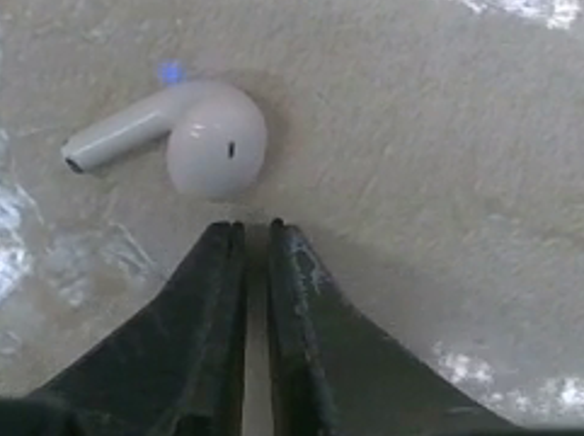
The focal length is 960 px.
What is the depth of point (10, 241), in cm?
15.4
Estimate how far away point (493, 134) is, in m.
0.149
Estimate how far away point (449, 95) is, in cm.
14.9
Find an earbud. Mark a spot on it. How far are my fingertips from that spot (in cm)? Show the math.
Where the fingertips would meet: at (255, 245), depth: about 14.9 cm
Earbud: at (214, 127), depth: about 14.6 cm
Ahead = object depth - fingertip depth = 14.6 - 14.9 = -0.3 cm
Right of the fingertips: about -0.6 cm
Down from the fingertips: about -1.8 cm
Total distance = sqrt(ahead^2 + right^2 + down^2) = sqrt((-0.3)^2 + (-0.6)^2 + (-1.8)^2) = 1.9 cm
